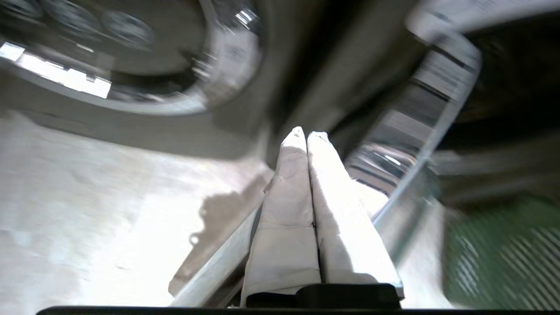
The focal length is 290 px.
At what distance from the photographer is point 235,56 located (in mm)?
461

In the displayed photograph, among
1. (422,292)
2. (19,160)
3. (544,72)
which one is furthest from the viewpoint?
(422,292)

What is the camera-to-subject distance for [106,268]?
804 mm

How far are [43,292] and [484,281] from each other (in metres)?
1.243

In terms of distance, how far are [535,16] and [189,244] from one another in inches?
35.50

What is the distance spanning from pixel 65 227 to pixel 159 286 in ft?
1.027

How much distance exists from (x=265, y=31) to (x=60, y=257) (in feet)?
2.719

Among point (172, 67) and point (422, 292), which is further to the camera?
point (422, 292)

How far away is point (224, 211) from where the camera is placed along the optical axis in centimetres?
92.5

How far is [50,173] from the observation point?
32.98 inches

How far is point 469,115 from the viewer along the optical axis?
2.002ft

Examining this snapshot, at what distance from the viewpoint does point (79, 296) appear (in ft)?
2.526

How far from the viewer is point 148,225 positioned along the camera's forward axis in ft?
2.827

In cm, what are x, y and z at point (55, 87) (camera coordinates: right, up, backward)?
(-40.3, 13.2, -51.3)

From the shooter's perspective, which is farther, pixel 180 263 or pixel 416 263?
pixel 416 263

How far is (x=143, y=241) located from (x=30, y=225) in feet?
0.980

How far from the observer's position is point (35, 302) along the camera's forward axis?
74.4 centimetres

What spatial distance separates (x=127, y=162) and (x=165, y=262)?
0.332 m

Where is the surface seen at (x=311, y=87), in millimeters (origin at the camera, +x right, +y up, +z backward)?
(60, 135, -529)

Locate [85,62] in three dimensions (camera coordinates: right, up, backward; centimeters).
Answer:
(-31.2, 15.8, -45.8)

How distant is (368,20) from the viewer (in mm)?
364

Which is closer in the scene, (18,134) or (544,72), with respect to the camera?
(544,72)

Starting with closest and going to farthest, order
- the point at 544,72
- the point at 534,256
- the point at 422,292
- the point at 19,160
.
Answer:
1. the point at 544,72
2. the point at 534,256
3. the point at 19,160
4. the point at 422,292
